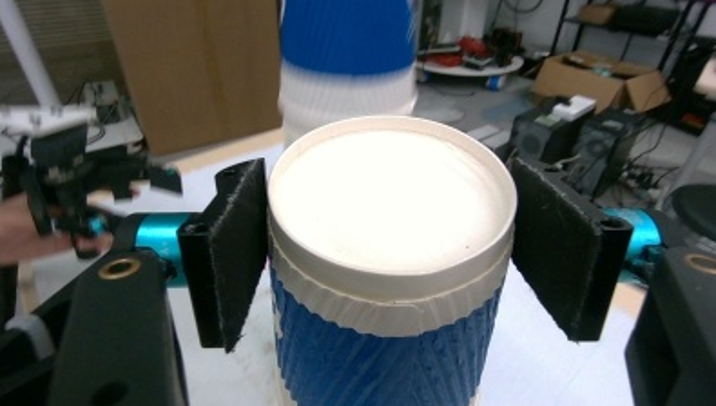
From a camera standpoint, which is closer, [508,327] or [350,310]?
[350,310]

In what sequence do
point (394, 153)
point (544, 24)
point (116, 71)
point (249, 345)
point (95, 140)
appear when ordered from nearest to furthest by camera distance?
point (394, 153), point (249, 345), point (95, 140), point (116, 71), point (544, 24)

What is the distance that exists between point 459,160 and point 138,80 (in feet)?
6.822

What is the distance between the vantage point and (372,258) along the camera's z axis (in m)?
0.079

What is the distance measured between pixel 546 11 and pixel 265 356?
3520mm

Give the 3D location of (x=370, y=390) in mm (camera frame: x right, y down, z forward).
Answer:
(3, 43, 89)

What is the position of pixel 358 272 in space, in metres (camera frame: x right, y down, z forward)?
(0.000, 0.013, 0.075)

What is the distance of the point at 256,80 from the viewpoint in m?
2.112

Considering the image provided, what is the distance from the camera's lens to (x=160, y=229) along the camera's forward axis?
8.1 cm

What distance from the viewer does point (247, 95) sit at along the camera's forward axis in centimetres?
212.5

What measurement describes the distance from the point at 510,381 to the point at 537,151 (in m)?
1.401

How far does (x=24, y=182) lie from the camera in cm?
34.7

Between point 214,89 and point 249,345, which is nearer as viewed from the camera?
point 249,345

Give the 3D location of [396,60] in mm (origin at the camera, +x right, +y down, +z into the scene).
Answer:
(18, -68, 188)

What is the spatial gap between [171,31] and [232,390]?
73.52 inches

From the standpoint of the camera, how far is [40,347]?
6.6 centimetres

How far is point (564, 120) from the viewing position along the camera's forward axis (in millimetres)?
1570

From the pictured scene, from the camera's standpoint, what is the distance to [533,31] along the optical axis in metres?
3.196

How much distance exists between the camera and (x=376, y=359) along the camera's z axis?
84 mm

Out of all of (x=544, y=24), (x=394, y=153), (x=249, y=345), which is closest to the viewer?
(x=394, y=153)

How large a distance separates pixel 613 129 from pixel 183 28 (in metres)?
1.900

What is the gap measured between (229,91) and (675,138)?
2.544 metres
